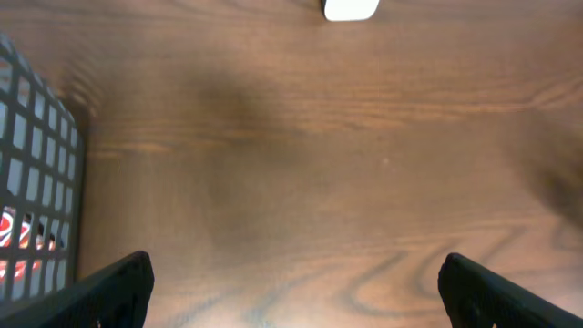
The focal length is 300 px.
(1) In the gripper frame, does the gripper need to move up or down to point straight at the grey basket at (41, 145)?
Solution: Move down.
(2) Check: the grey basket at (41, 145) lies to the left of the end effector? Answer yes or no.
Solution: Yes.
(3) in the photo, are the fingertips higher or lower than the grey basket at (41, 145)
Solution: The fingertips are lower in the photo.
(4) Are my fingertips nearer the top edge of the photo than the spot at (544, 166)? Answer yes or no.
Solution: No.
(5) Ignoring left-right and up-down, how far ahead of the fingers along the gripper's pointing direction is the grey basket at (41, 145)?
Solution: The grey basket at (41, 145): 16.3 cm.
